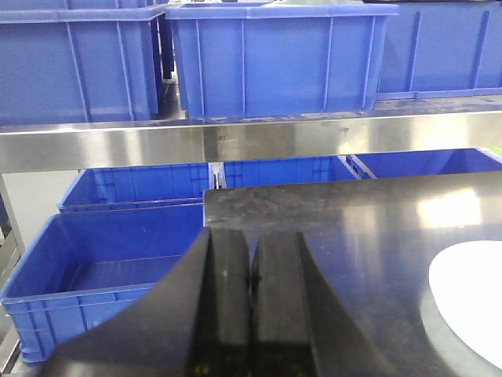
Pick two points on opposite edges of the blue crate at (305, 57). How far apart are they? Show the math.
Real size ≈ 32.9 cm
Edges: (176, 61), (380, 56)
Size in pixels = √((380 − 176)² + (61 − 56)²) = 204 px
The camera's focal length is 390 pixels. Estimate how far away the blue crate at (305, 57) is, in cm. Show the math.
Distance from the camera = focal length × real size ÷ size in pixels = 390 × 32.9 ÷ 204 = 62.9 cm
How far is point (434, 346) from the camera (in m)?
0.329
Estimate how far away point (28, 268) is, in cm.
86.9
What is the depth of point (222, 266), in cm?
9.9
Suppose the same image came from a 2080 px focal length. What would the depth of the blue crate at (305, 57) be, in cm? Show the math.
Distance from the camera = focal length × real size ÷ size in pixels = 2080 × 32.9 ÷ 204 = 335.5 cm
